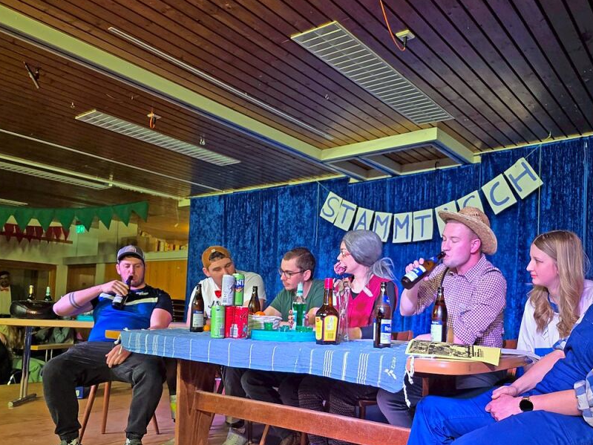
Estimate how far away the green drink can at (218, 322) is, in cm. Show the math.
Endpoints: (217, 301), (217, 338)
Real span ≈ 16.6 cm
Apparent span = 338 − 301 = 37 px
Focal length ≈ 510 px
Depth = focal length × real span / apparent span = 510 × 16.6 / 37 = 228.8 cm
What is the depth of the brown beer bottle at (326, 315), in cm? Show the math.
Endpoints: (326, 278), (326, 344)
Real span ≈ 25.6 cm
Apparent span = 344 − 278 = 66 px
Depth = focal length × real span / apparent span = 510 × 25.6 / 66 = 197.8 cm
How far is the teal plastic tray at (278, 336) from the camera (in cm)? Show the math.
Endpoints: (250, 335), (314, 336)
Real span ≈ 27.2 cm
Apparent span = √((314 − 250)² + (336 − 335)²) = 64 px
Depth = focal length × real span / apparent span = 510 × 27.2 / 64 = 216.8 cm
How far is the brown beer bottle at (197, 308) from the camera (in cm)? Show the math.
Endpoints: (198, 284), (198, 332)
Real span ≈ 24.4 cm
Apparent span = 332 − 284 = 48 px
Depth = focal length × real span / apparent span = 510 × 24.4 / 48 = 259.2 cm
